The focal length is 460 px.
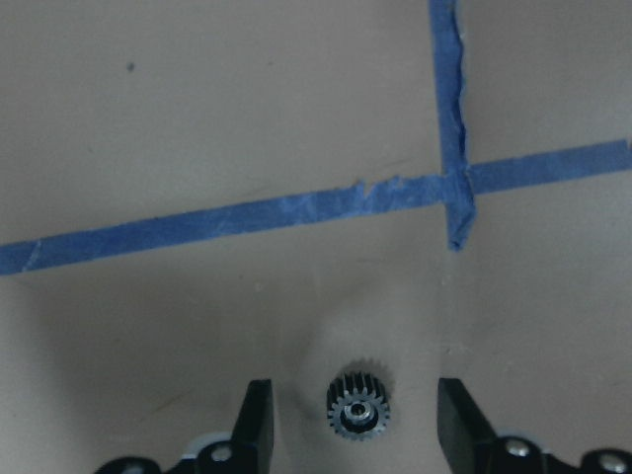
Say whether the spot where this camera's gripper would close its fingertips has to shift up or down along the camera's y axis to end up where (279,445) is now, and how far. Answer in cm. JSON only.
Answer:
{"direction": "down", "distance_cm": 1.8}

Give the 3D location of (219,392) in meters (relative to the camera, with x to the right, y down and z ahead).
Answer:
(-0.035, 0.054, 0.161)

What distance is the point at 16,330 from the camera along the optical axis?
15.3cm

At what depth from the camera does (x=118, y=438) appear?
16.5 centimetres

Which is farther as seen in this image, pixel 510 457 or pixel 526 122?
pixel 526 122

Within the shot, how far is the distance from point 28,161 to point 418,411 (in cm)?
15.3

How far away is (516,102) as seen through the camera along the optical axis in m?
0.138

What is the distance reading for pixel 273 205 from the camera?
0.474 feet

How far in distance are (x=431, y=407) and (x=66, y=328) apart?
0.425 feet

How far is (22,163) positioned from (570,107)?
0.168 meters

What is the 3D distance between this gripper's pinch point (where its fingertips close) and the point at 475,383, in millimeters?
44

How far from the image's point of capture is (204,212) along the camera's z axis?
144 millimetres

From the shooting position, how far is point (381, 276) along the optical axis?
15.2cm

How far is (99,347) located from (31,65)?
0.297 feet

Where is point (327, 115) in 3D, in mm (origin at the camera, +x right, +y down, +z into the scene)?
(3, -37, 138)

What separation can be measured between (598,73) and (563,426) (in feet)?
0.406

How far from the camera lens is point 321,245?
148mm

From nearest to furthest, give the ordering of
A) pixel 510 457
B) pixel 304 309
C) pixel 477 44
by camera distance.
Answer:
pixel 510 457 < pixel 477 44 < pixel 304 309

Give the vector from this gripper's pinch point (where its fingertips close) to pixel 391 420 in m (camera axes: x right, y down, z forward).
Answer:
(0.014, 0.009, 0.006)

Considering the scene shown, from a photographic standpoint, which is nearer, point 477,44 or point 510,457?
point 510,457

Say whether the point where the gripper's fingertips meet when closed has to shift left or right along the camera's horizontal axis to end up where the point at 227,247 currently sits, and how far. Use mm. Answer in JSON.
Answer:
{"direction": "left", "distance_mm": 42}

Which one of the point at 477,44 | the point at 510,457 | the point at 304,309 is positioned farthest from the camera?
the point at 304,309

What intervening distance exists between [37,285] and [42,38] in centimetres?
7.6

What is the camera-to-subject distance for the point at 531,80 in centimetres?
13.7

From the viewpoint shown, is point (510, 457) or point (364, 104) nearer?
point (510, 457)

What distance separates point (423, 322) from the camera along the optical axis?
0.514 feet

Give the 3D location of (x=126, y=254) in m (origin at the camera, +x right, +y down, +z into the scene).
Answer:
(-0.062, 0.005, 0.147)
